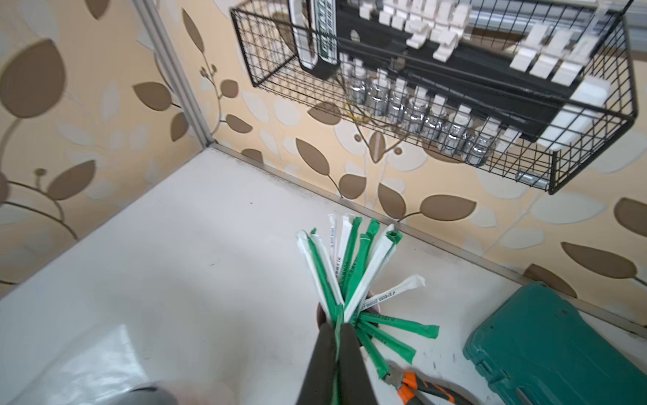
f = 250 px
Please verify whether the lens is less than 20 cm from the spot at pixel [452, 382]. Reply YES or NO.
NO
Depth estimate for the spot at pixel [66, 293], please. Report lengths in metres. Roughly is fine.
0.53 m
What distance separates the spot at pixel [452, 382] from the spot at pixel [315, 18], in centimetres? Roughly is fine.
52 cm
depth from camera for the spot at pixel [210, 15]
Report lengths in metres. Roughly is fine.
0.52 m
